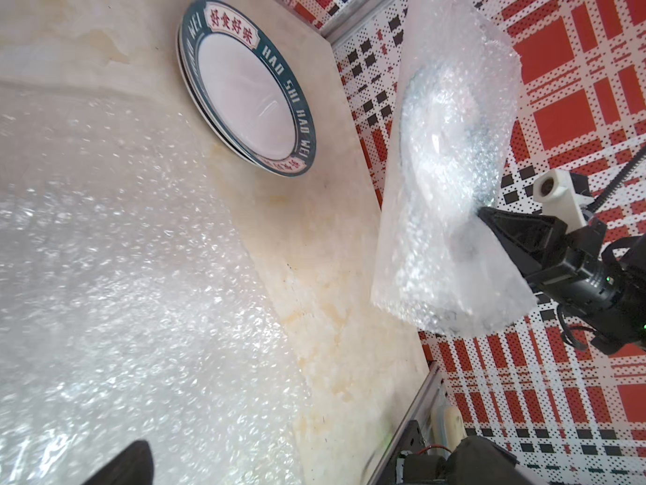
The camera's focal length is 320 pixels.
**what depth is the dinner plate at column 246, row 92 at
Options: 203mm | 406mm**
406mm

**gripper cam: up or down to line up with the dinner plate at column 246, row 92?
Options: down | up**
up

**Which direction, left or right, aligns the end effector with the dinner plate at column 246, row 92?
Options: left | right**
left

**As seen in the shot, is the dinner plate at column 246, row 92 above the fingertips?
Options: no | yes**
yes

